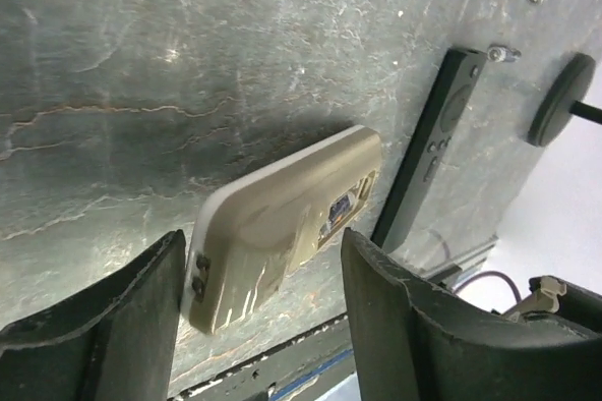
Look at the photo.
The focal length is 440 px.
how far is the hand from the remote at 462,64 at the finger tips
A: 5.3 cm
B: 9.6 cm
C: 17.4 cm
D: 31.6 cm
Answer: C
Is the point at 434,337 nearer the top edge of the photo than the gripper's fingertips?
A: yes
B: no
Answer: B
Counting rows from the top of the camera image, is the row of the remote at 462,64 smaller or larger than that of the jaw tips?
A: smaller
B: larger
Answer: A
